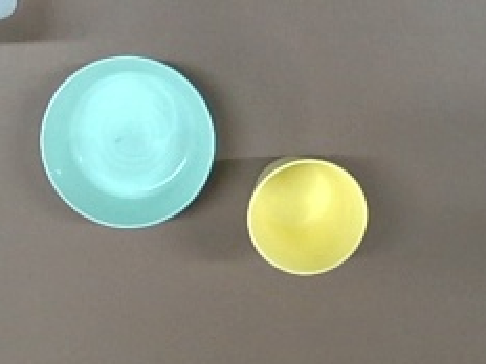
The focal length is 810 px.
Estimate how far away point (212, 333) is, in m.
0.619
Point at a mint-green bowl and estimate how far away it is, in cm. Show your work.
Position in the image: (126, 128)
Edge pixels: (40, 142), (214, 142)
Size in the image = 214 − 40 = 174 px
Real size ≈ 12.1 cm
Depth = focal length × real size ÷ size in the image = 810 × 12.1 ÷ 174 = 56.3 cm
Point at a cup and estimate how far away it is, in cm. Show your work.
Position in the image: (308, 206)
Edge pixels: (248, 216), (367, 216)
Size in the image = 367 − 248 = 119 px
Real size ≈ 8.3 cm
Depth = focal length × real size ÷ size in the image = 810 × 8.3 ÷ 119 = 56.5 cm
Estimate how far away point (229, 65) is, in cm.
59.2
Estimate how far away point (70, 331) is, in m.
0.618
